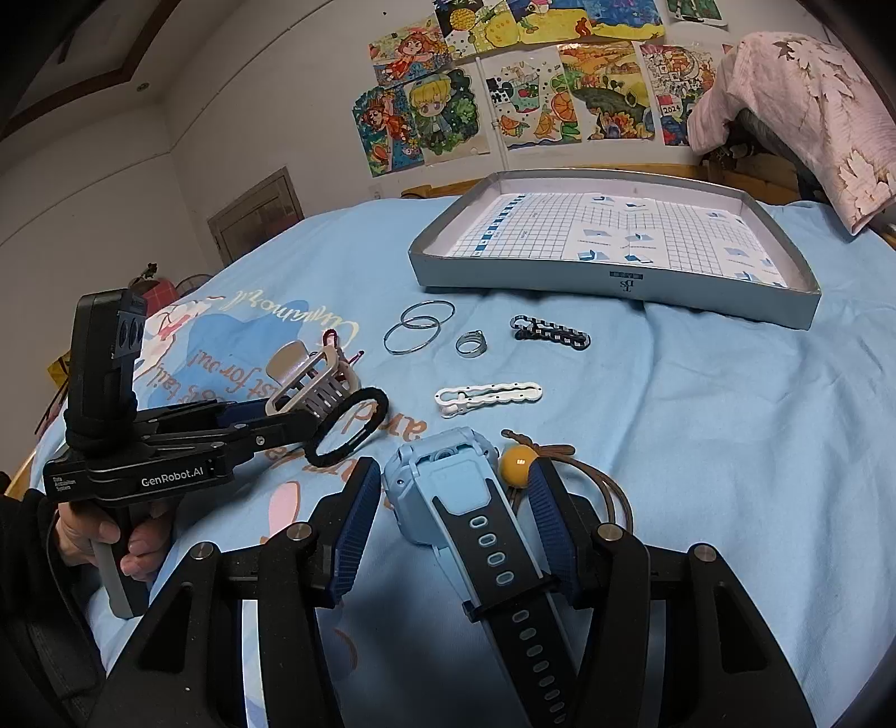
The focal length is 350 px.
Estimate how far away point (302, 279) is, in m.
0.353
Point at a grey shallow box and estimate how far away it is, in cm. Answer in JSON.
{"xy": [610, 280], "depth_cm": 21.3}
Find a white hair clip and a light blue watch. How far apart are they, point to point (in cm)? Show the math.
White hair clip: pixel (487, 395), depth: about 18.5 cm
Light blue watch: pixel (442, 487), depth: about 9.2 cm
Difference across the image: about 3.1 cm
Depth difference = 18.5 - 9.2 = 9.3 cm
Distance = sqrt(difference across the image^2 + depth difference^2) = sqrt(3.1^2 + 9.3^2) = 9.8 cm
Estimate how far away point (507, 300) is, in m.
0.266
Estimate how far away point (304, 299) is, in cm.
33.2
